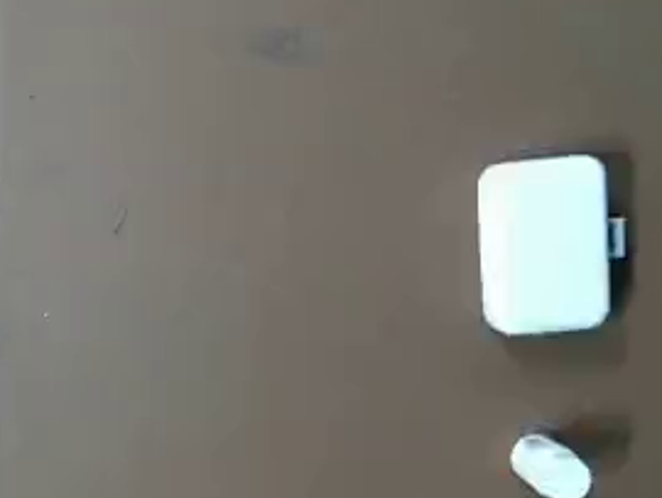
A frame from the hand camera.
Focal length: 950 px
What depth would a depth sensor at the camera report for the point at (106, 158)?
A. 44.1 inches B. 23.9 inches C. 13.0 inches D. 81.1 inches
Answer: B
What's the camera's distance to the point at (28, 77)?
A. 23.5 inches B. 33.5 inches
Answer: A
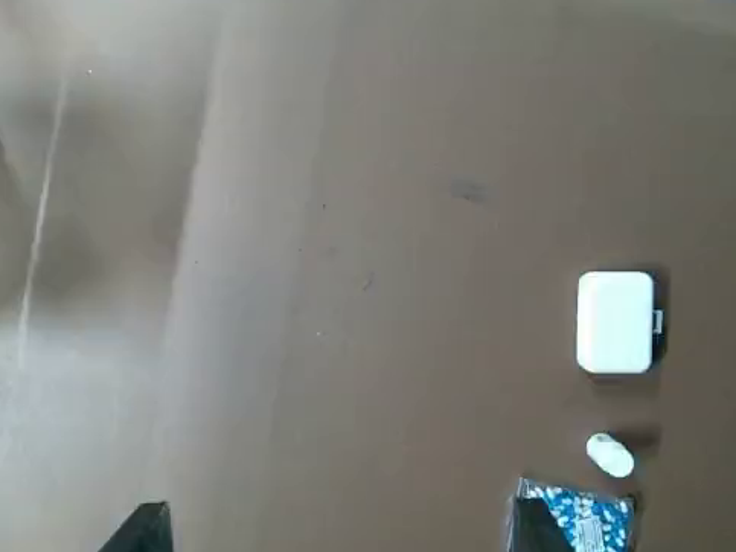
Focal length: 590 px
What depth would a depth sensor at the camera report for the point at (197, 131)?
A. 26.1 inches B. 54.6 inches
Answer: A
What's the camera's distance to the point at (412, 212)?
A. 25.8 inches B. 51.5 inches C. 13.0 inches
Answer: A
